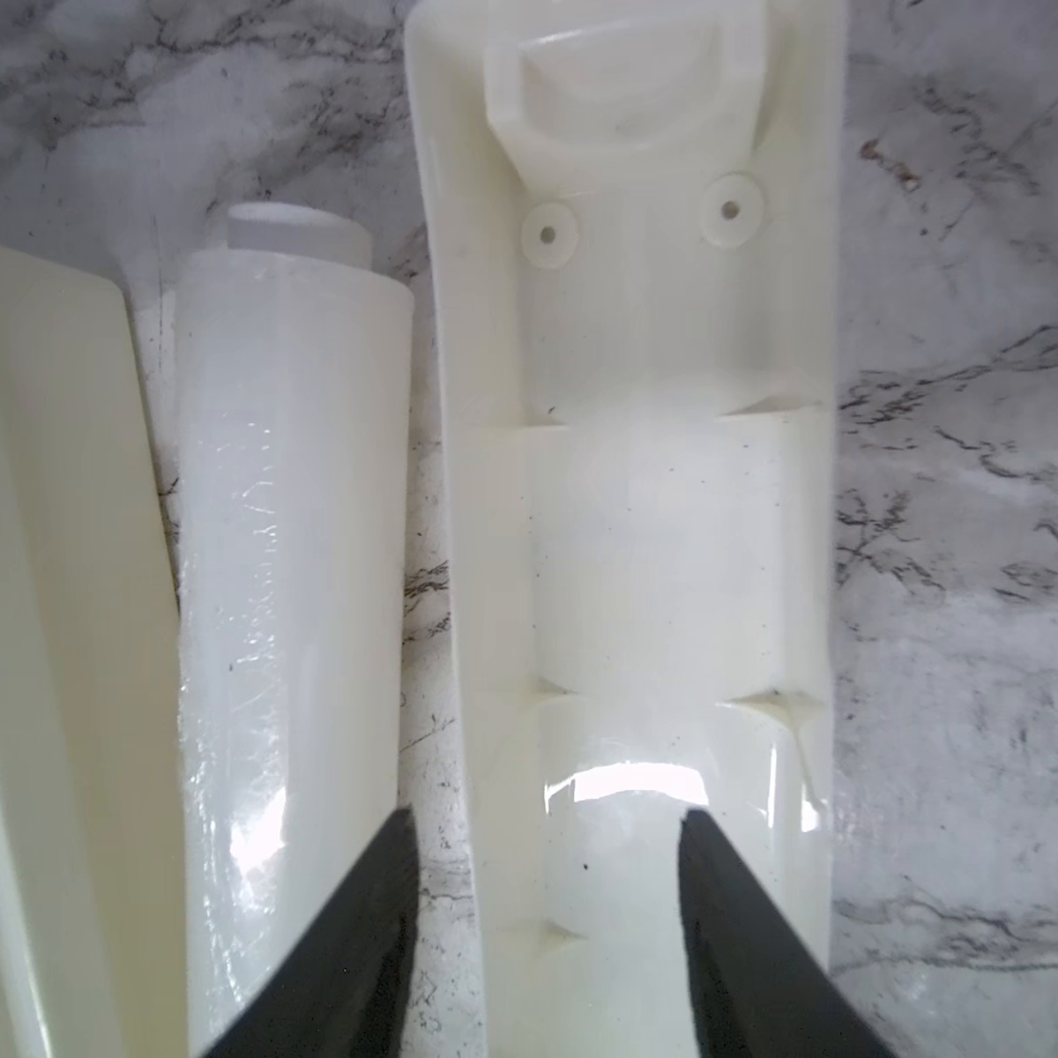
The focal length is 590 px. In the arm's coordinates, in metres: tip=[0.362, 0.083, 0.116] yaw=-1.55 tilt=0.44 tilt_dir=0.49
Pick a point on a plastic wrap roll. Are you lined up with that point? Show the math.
Plastic wrap roll: at (294, 324)
Spot straight below the gripper: (624, 653)
Offset right in the picture ≈ -0.079 m
Offset up in the picture ≈ 0.092 m
Picture right, in the arm's axes = (cos(yaw), sin(yaw)) = (cos(-1.55), sin(-1.55)) = (0.021, -1.000)
Picture up, in the arm's axes = (-sin(yaw), cos(yaw)) = (1.000, 0.021)
Move = offset right × picture right + offset up × picture up = -0.079 × (0.021, -1.000) + 0.092 × (1.000, 0.021) = (0.090, 0.081) m
Goal = tip + move = (0.362, 0.083) + (0.090, 0.081) = (0.452, 0.164) m
Distance to move = √(0.090² + 0.081²) = 0.121 m
Lined up (within 0.02 m)? 0.121 ≥ 0.02, so no
